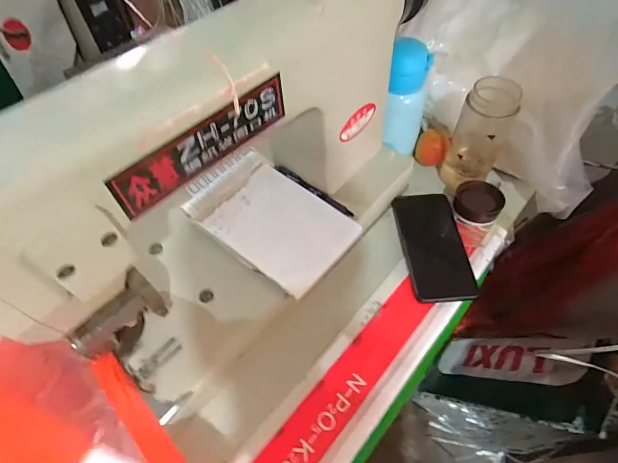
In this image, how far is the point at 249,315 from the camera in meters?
0.424

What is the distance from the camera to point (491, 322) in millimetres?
1126

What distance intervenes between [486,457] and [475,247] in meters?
0.731

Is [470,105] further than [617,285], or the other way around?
[617,285]

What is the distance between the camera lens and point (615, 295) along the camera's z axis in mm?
777

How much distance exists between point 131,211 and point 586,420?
811 mm

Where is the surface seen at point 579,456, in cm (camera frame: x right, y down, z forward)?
(53.4, 44.4, 74.8)

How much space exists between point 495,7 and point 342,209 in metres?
0.440

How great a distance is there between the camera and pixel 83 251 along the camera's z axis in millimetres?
260

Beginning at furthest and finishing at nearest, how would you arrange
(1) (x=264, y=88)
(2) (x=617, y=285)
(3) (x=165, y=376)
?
1. (2) (x=617, y=285)
2. (3) (x=165, y=376)
3. (1) (x=264, y=88)

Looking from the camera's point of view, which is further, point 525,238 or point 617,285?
point 525,238

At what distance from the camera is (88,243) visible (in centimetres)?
25.9

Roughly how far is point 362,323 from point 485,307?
2.754 ft

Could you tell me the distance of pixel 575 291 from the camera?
879 mm

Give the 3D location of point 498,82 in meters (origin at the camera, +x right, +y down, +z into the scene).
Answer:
(0.234, -0.184, 0.467)

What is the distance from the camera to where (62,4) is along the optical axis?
1243 mm

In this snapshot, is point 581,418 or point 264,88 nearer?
point 264,88

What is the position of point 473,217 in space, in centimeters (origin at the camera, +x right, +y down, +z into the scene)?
(22.6, -2.0, 52.1)

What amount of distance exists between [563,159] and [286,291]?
0.445 metres

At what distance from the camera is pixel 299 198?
49.8 centimetres

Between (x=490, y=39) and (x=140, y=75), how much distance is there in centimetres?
55.7

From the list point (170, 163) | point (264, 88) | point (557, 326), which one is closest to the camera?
point (170, 163)

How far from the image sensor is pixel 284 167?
0.522 metres
